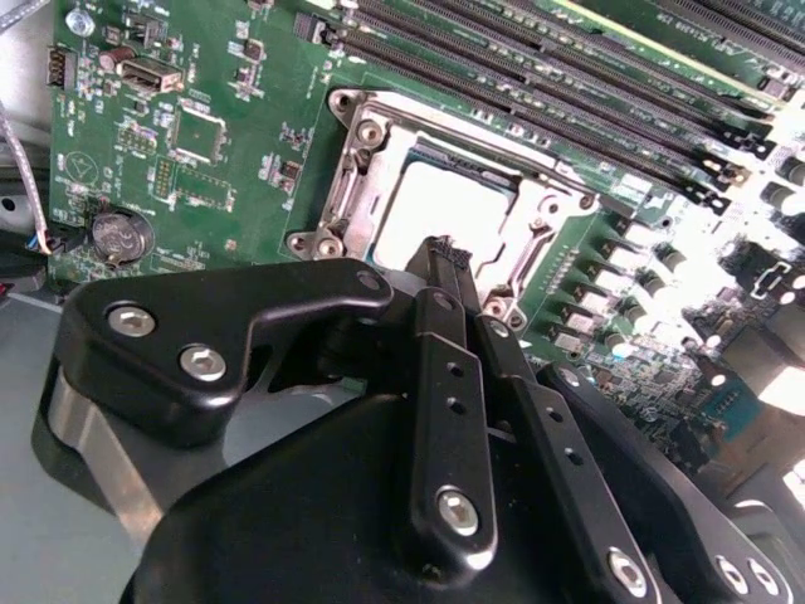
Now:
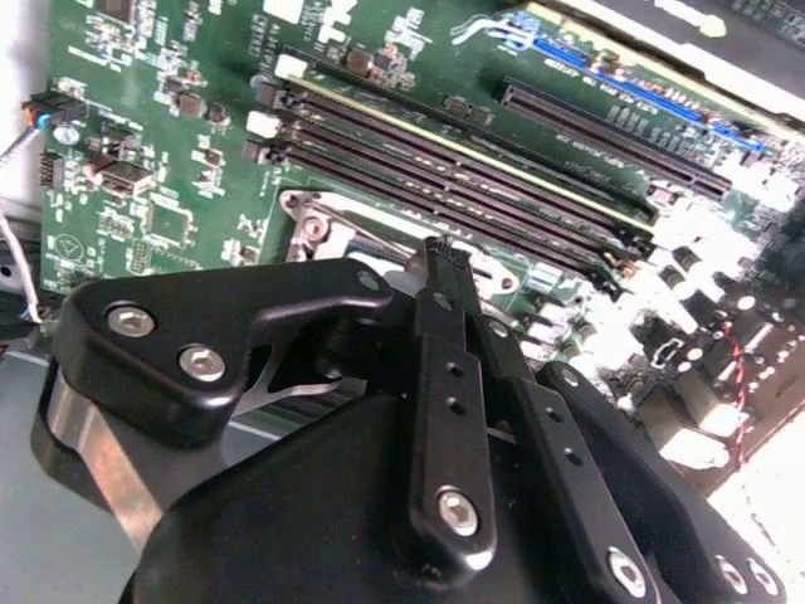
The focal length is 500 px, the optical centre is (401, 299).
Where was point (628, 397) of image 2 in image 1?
[717, 336]
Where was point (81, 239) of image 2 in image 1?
[95, 157]
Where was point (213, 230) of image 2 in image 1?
[249, 143]
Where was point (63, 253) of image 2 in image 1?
[75, 175]
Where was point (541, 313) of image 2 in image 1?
[625, 237]
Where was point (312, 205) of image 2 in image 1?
[369, 105]
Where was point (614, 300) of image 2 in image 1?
[718, 213]
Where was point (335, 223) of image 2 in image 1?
[395, 126]
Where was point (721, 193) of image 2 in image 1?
out of view
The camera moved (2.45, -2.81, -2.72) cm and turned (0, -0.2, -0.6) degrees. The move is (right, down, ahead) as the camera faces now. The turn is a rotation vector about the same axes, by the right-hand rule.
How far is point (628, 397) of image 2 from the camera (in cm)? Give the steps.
In image 1: (717, 336)
Lens distortion: small
Without the rotation = (717, 336) rotated by (0, 0.2, 0.6) degrees = (719, 339)
Shift in x = 719 - 628 = 91 px
Pixels from centre = 719 - 401 = 318 px
Depth = (focal length · move right - pixels from centre · move ahead) / shift = (500 · 2.45 - 318 · (-2.72)) / 91 = (1225 - (-864.96)) / 91 = 2089.96 / 91 = 23.0 cm
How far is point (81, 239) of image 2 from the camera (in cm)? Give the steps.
In image 1: (95, 157)
Lens distortion: small
Without the rotation = (95, 157) rotated by (0, 0.2, 0.6) degrees = (99, 154)
Shift in y = 154 - 239 = -85 px
Pixels from centre = 154 - 299 = -145 px
Depth = (focal length · move down - pixels from centre · move ahead) / shift = (500 · (-2.81) - (-145) · (-2.72)) / (-85) = (-1405 - 394.4) / (-85) = -1799.4 / (-85) = 21.2 cm
